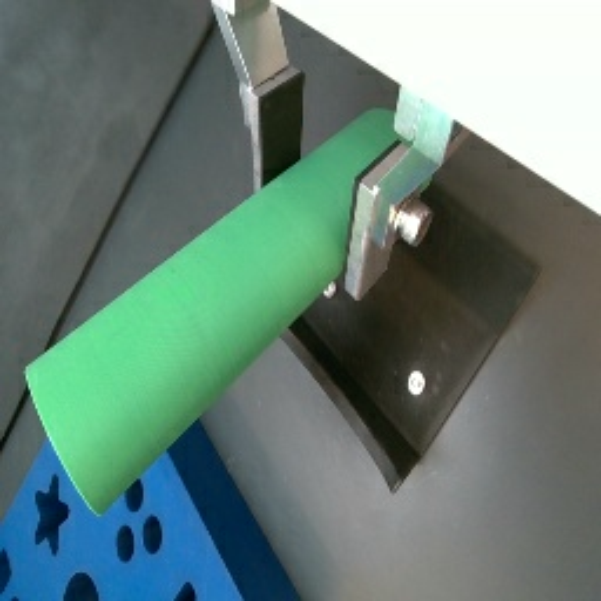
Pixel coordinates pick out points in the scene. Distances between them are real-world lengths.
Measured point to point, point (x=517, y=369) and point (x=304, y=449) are 14.2 centimetres apart.
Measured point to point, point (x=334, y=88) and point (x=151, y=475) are 25.7 centimetres apart.
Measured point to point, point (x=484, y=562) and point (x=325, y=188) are 18.3 centimetres apart.
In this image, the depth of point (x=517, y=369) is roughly 21.2 centimetres.
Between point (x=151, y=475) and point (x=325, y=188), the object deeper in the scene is point (x=151, y=475).
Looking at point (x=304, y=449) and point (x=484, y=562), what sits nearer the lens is point (x=484, y=562).
